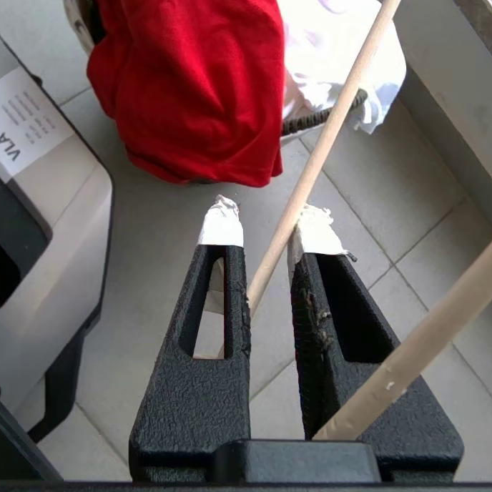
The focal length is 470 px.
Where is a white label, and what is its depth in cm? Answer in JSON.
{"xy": [15, 122], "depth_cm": 52.7}
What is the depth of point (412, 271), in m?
0.889
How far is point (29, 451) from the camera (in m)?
0.306
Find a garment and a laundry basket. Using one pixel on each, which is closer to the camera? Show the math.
Garment: pixel (187, 58), depth ≈ 43.3 cm
Laundry basket: pixel (82, 11), depth ≈ 49.3 cm
Comparison: 43.3 < 49.3
Closer: garment
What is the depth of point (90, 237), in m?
0.534
